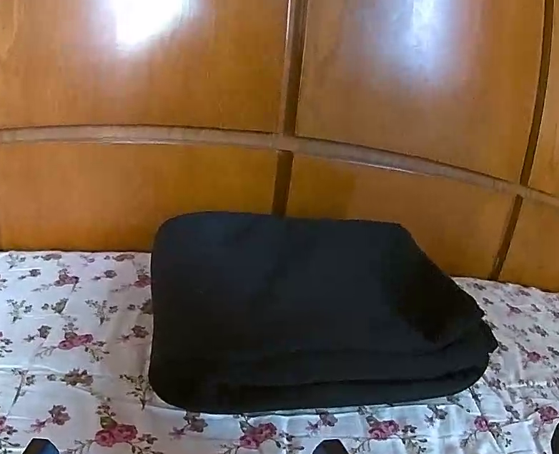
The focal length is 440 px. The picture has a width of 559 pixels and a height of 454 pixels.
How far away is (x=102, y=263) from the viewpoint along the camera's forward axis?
496 mm

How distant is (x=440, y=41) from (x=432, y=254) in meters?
0.318

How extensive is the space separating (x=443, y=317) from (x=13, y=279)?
451mm

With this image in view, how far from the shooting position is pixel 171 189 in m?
0.557

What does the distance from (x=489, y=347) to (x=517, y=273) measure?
423mm

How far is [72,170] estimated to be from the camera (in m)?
0.522

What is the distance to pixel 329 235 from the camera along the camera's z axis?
0.469 metres

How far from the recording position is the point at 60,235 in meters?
0.545

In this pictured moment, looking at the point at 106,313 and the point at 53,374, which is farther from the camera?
the point at 106,313

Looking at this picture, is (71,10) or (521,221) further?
(521,221)

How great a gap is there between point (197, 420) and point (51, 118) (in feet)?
1.355

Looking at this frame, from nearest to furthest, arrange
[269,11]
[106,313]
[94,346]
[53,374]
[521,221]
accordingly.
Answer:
[53,374] < [94,346] < [106,313] < [269,11] < [521,221]

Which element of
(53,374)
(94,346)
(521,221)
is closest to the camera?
(53,374)

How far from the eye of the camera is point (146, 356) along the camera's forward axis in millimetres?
352

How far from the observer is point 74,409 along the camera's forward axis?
278 mm

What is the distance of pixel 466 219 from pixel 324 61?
1.043ft

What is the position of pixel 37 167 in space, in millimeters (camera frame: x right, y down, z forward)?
(-306, -91, 510)

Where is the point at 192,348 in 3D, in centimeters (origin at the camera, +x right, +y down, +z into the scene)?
(-5.8, 8.2, 28.6)

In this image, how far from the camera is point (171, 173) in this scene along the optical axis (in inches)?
21.64

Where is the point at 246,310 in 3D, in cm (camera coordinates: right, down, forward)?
(-2.6, 6.4, 33.6)

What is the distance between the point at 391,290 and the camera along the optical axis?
39.7 centimetres

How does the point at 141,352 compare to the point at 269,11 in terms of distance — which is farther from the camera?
the point at 269,11

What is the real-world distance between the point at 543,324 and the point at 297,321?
1.466ft
